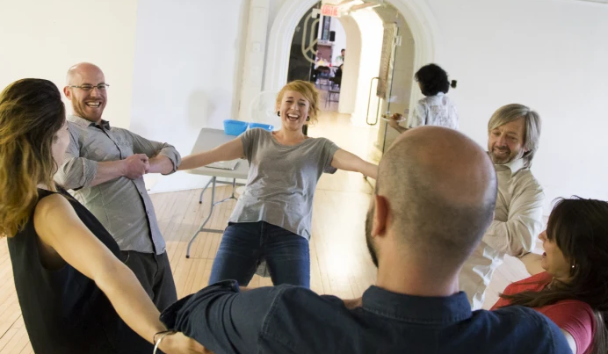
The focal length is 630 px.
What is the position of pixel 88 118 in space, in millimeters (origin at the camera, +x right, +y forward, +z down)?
(-946, 2721, -258)

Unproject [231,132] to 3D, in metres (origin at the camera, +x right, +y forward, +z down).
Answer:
(-0.66, 5.67, -0.41)

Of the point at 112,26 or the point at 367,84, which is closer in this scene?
the point at 112,26

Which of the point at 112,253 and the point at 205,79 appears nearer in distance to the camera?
the point at 112,253

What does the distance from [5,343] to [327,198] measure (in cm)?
452

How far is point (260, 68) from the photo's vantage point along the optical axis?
7255 mm

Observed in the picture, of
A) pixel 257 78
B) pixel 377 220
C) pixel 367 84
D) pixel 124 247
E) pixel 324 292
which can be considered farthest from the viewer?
pixel 367 84

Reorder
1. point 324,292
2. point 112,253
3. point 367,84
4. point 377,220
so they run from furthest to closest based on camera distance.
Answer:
point 367,84 → point 324,292 → point 112,253 → point 377,220

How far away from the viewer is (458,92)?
25.2 feet

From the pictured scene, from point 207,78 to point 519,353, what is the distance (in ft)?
20.1

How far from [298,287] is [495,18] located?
715 cm

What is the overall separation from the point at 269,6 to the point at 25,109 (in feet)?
19.4

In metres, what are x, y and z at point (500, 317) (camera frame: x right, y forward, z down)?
(0.34, 1.08, 0.24)

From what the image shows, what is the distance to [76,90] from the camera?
266 cm

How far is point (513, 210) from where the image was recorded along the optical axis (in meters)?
2.45

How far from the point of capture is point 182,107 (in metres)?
6.61

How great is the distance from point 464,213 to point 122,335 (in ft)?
3.36

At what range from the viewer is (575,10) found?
7.61 metres

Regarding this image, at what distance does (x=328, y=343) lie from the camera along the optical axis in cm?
101

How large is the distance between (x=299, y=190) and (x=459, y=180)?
6.16ft

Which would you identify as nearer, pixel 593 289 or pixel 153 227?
pixel 593 289

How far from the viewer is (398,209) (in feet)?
3.49

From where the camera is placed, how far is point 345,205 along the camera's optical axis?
7.08 meters
